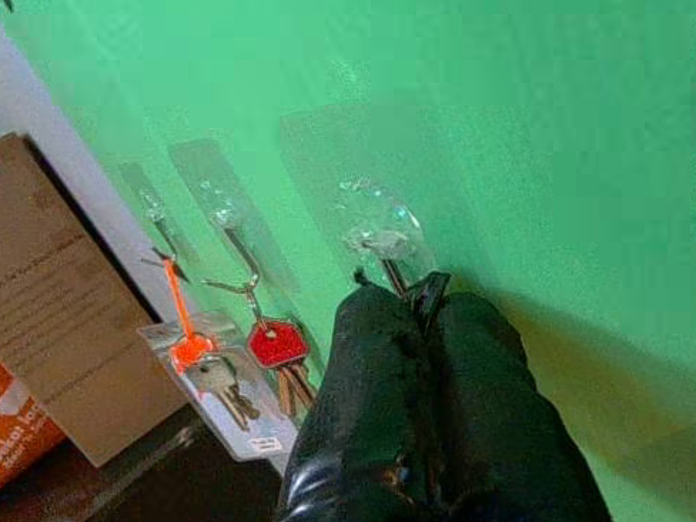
1. Please identify which of the spot at pixel (572, 20) and the spot at pixel (622, 405) is nearest the camera.
spot at pixel (572, 20)
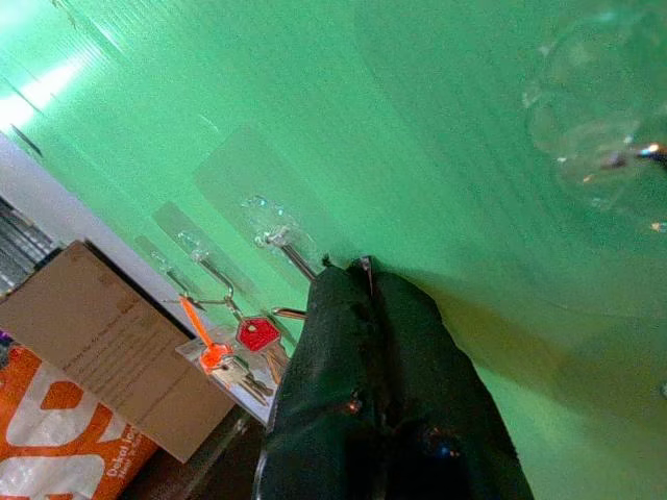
2. Please identify which of the spot at pixel (560, 324) and the spot at pixel (78, 49) is nearest the camera.
spot at pixel (560, 324)
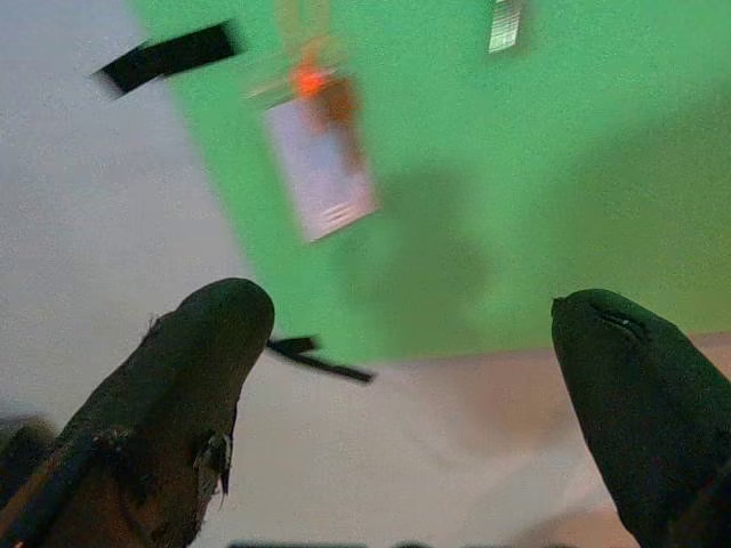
3. Please identify which of the spot at pixel (390, 283) and the spot at pixel (262, 17) is nearest the camera.
spot at pixel (262, 17)
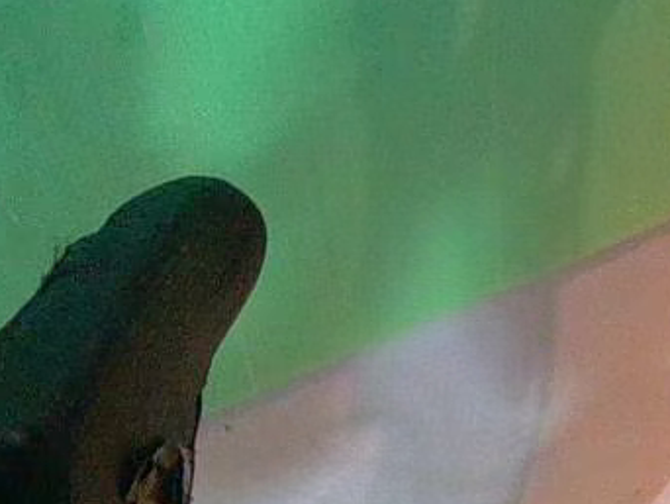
4. Please identify which of the spot at pixel (518, 314) and the spot at pixel (71, 67) is nearest the camera.
spot at pixel (71, 67)
